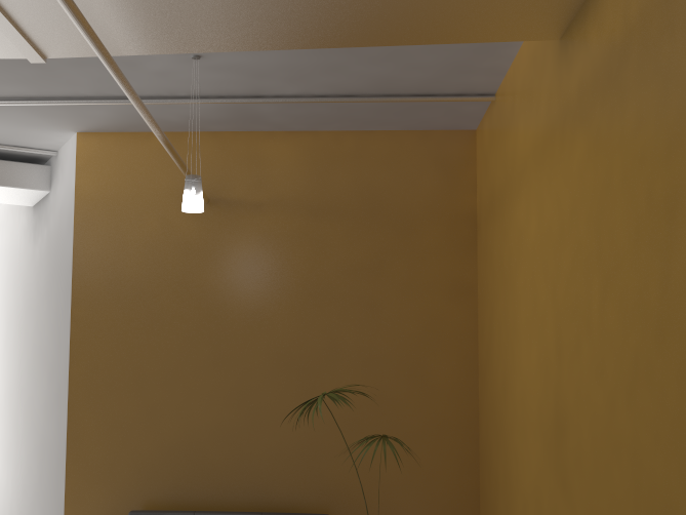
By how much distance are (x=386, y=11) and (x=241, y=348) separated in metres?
4.46

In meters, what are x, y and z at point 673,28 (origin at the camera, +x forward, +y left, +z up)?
(3.87, -1.35, 0.93)

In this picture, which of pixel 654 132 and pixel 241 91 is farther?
pixel 241 91

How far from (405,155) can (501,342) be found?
2404 millimetres

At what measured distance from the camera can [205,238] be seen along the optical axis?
905 cm

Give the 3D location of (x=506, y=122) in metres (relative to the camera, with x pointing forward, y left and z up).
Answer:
(7.60, -1.32, 1.10)

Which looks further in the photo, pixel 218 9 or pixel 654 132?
pixel 218 9

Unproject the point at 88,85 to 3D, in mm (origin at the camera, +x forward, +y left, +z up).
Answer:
(7789, 2194, 1482)

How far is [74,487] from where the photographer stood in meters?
8.69

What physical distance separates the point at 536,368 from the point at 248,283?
11.6ft

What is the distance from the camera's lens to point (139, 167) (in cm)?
915

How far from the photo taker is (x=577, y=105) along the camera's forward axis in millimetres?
5354

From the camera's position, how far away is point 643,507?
4.11m

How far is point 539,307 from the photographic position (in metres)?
6.25

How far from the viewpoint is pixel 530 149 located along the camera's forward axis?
6626 mm

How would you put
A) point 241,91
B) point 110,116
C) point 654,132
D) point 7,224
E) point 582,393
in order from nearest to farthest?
1. point 654,132
2. point 582,393
3. point 241,91
4. point 110,116
5. point 7,224

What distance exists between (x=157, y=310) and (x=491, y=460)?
3.51 m

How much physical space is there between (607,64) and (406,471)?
5.04 m

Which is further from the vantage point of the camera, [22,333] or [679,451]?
[22,333]

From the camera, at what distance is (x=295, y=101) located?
8106mm

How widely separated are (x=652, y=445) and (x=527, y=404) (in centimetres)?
260

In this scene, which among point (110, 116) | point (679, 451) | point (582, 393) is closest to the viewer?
point (679, 451)

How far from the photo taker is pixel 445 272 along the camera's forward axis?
9.01m
